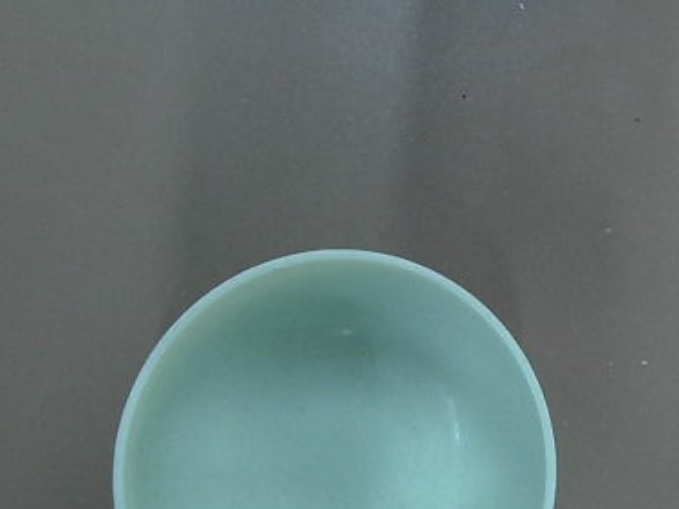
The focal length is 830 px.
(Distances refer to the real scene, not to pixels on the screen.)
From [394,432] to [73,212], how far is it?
147 millimetres

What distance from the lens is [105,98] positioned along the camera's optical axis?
33.2 cm

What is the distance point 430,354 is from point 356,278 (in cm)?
4.3

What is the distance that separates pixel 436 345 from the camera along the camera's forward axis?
0.293 meters

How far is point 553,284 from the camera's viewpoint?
1.044 feet

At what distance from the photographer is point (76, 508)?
316 mm

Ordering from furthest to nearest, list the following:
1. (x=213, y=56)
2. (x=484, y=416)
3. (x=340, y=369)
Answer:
(x=213, y=56), (x=340, y=369), (x=484, y=416)

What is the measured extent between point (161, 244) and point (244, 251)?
0.103ft

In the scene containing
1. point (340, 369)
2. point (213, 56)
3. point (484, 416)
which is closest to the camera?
point (484, 416)

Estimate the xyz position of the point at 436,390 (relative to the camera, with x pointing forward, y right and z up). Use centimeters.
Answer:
(30.6, 3.6, -5.0)

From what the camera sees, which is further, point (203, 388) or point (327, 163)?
point (327, 163)

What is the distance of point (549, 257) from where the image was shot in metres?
0.319

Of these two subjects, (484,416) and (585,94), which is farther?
(585,94)

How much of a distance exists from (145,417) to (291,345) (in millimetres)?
61

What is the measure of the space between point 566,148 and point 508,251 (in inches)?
1.87

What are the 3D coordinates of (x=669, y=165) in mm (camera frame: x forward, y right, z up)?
(321, 131, 36)

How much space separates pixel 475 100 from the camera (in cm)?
32.7

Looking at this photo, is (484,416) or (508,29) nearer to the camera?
(484,416)

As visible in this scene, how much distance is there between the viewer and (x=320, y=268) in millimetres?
274

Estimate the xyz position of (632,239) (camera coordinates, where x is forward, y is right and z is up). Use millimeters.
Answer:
(318, 115, 6)

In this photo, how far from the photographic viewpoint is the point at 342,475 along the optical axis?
30.9cm

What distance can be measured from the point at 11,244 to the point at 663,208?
25.1 cm

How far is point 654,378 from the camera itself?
312mm
